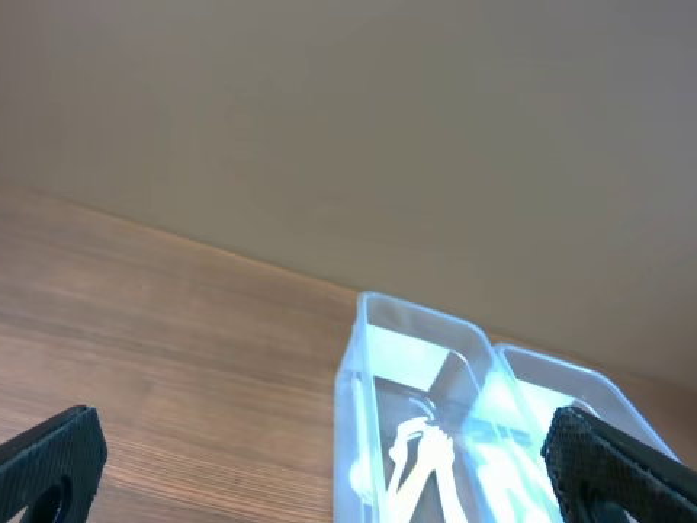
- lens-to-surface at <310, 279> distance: 65 centimetres
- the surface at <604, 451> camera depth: 8 centimetres
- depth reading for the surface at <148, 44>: 52 centimetres
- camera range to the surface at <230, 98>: 55 centimetres
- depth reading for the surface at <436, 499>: 38 centimetres
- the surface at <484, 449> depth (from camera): 46 centimetres
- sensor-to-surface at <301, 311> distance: 57 centimetres
